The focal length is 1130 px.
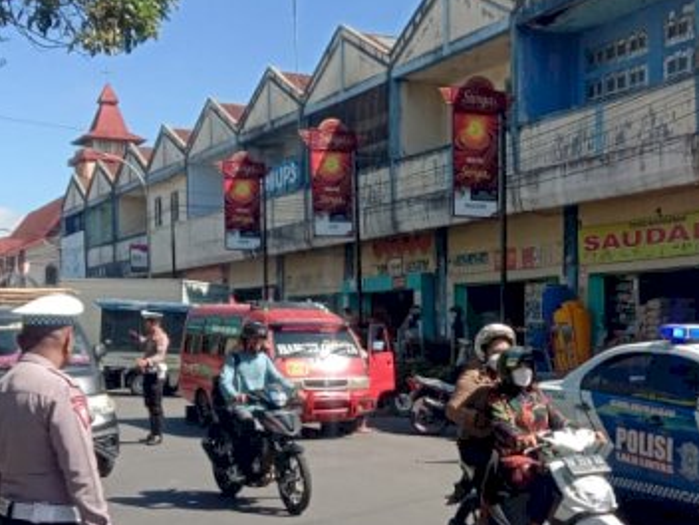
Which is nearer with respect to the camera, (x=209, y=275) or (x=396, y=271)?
(x=396, y=271)

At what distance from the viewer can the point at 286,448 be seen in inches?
402

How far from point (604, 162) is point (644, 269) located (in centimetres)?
219

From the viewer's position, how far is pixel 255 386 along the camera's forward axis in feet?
35.0

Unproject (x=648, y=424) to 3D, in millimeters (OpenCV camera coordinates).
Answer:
(2416, 1305, 8899)

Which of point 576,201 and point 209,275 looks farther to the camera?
point 209,275

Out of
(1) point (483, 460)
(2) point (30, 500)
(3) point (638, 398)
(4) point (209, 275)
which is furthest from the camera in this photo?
(4) point (209, 275)

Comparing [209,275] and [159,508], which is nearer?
[159,508]

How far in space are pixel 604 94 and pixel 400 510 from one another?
49.9ft

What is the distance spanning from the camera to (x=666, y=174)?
19.1 m

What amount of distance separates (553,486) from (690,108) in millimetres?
13691

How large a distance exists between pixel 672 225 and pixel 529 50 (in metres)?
5.82

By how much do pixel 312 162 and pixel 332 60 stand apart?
4900 mm

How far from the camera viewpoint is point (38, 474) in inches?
180

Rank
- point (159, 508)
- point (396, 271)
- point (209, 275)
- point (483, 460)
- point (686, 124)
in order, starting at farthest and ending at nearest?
1. point (209, 275)
2. point (396, 271)
3. point (686, 124)
4. point (159, 508)
5. point (483, 460)

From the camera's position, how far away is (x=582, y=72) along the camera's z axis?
24.1m

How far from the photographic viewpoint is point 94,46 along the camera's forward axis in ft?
33.3

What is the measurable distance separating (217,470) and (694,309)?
12.4m

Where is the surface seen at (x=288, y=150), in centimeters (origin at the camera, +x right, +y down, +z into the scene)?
(-202, -380, 3924)

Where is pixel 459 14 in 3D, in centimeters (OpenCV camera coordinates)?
(259, -574, 2659)

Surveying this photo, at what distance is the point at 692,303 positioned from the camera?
20634mm

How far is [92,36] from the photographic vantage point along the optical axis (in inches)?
397

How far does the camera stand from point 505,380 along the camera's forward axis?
23.1 feet
